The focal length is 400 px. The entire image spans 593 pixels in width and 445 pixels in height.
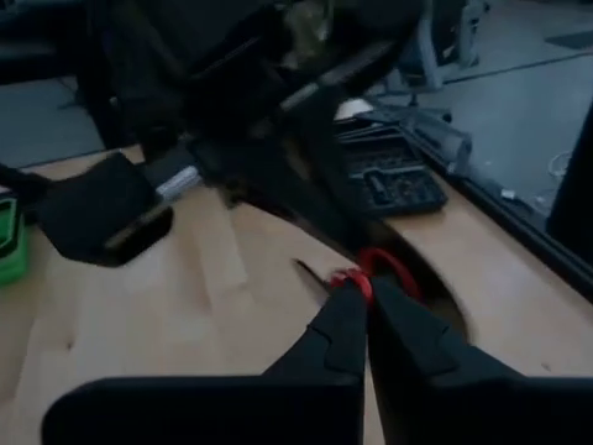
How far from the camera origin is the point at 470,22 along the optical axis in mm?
1840

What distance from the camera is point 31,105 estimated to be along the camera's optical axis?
3.26m

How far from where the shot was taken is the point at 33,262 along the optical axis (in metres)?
0.50

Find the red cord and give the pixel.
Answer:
(403, 272)

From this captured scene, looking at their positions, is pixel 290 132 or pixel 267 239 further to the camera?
pixel 267 239

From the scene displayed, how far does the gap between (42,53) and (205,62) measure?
0.83m

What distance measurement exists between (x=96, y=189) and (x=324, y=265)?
0.31 meters

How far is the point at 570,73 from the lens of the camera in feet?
9.75

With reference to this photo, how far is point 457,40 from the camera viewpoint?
6.109 feet

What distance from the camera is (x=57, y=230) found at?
154 millimetres

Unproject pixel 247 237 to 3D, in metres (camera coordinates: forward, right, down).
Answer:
(0.497, -0.058, 0.019)

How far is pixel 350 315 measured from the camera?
78 mm

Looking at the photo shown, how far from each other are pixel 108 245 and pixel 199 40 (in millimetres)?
86

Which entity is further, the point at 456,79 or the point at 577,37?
the point at 577,37

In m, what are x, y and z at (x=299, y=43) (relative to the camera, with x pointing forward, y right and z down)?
(0.179, 0.002, -0.079)

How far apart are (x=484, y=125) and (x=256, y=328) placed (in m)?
2.47

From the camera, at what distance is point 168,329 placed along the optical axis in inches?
15.60

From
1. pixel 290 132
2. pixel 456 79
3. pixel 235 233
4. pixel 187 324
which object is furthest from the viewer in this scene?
pixel 456 79
